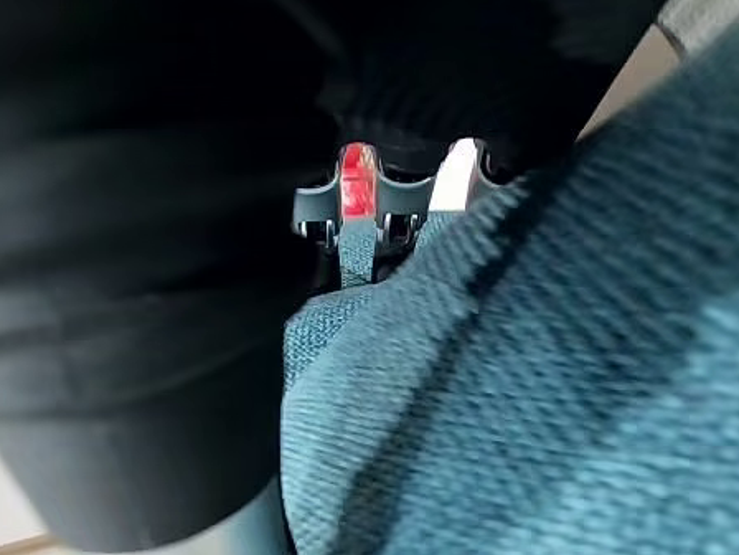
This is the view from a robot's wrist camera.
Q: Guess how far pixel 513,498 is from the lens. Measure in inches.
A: 3.2
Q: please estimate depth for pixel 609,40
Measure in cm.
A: 7.6
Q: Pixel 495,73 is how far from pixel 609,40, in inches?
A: 0.7
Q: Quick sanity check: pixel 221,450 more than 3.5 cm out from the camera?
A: Yes
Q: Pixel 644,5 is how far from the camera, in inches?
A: 2.8
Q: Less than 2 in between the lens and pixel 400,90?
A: No
